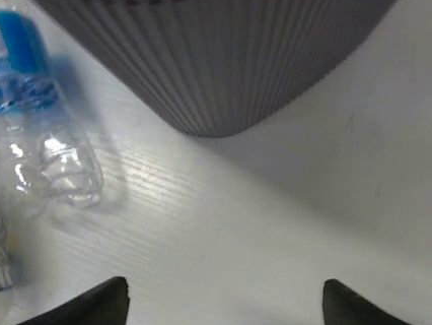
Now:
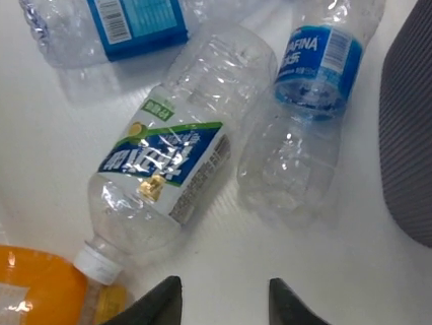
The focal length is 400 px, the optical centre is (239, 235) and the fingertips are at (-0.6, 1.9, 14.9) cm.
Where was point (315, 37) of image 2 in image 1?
out of view
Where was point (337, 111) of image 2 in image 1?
[44, 90]
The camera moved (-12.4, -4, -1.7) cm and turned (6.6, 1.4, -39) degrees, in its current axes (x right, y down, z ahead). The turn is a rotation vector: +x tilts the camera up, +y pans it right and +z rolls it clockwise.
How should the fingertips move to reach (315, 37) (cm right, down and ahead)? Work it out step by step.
Match in image 1: out of view, so can't triangulate
Depth ≈ 27.1 cm
Right of the camera ≈ 5.3 cm
Down from the camera ≈ -13.6 cm
Offset = (right, down, depth) - fingertips = (5.3, -13.6, 27.1) - (-0.6, 1.9, 14.9) = (5.9, -15.5, 12.2) cm
Is that point where the fingertips would close? no
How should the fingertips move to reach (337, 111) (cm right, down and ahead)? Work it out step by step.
Match in image 1: (44, 90)
Lens distortion: small
Corrected for the turn = (44, 90) rotated by (-6.6, -1.4, 39) degrees = (158, 48)
Shift in x = 158 - 337 = -179 px
Pixels from centre = 158 - 239 = -81 px
Depth = (focal length · move right - pixels from centre · move ahead) / shift = (400 · (-12.4) - (-81) · (-1.7)) / (-179) = (-4960 - 137.7) / (-179) = -5097.7 / (-179) = 28.5 cm
Right of the camera = (x - centre x) · depth / focal length = (337 - 239) · 28.5 / 400 = 7.0 cm
Down from the camera = (y - centre y) · depth / focal length = (111 - 235) · 28.5 / 400 = -8.8 cm
Offset = (right, down, depth) - fingertips = (7.0, -8.8, 28.5) - (-0.6, 1.9, 14.9) = (7.6, -10.7, 13.6) cm
Is that point where the fingertips would close? no
